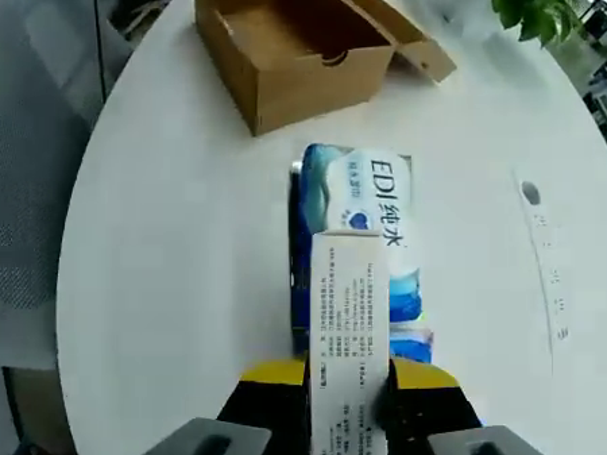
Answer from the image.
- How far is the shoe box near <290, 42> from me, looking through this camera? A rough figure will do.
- About 35 centimetres.
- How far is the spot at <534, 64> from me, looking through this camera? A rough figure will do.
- About 52 centimetres.
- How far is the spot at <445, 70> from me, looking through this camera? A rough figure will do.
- About 32 centimetres.
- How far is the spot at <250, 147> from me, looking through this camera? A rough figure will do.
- About 28 centimetres.
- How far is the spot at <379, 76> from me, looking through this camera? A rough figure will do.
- About 28 centimetres.
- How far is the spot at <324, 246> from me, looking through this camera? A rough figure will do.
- About 10 centimetres.
